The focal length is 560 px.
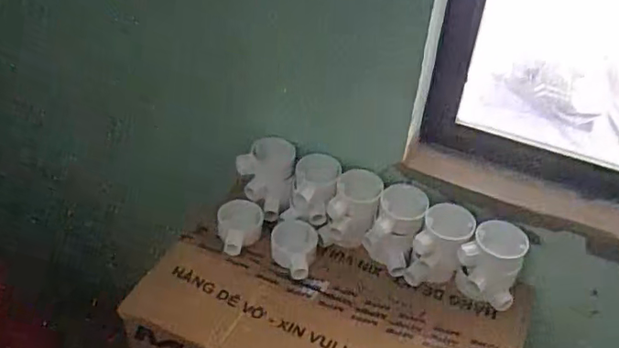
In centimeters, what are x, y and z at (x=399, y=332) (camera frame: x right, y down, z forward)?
(11.5, 20.3, 71.1)

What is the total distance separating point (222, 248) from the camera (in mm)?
788

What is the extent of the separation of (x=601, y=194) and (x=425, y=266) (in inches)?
10.05

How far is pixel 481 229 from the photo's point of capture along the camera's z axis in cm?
72.1

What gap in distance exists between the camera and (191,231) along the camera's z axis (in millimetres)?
797

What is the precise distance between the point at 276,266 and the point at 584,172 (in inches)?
17.36

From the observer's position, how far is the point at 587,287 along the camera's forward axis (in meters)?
0.728

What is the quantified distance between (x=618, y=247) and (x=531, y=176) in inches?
5.60

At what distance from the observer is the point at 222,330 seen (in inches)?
27.24

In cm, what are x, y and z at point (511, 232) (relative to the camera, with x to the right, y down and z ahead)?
(26.0, 7.5, 71.6)

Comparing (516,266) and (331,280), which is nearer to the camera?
(516,266)

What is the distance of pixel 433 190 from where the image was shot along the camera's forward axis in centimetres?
76.2

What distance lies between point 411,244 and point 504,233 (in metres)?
0.120

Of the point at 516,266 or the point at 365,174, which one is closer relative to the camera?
the point at 516,266

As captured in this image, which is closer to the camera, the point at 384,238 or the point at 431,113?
the point at 384,238

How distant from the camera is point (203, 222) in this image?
2.645ft

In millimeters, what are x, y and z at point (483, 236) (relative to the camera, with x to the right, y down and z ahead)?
(224, 81, 713)

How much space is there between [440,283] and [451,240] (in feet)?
0.257

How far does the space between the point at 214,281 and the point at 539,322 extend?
1.487 ft

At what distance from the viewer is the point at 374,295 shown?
0.756 metres

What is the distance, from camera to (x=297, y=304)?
730 mm
